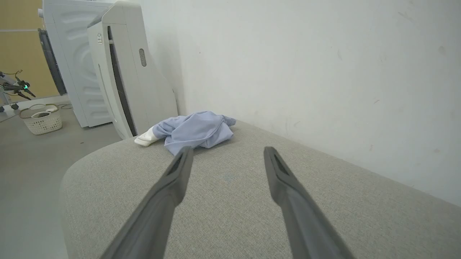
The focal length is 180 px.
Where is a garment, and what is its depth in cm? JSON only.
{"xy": [199, 130], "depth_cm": 41.4}
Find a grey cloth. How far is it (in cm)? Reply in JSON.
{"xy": [394, 223], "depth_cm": 24.6}
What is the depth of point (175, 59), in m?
1.092
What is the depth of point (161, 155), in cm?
40.8
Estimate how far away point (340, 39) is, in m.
0.462
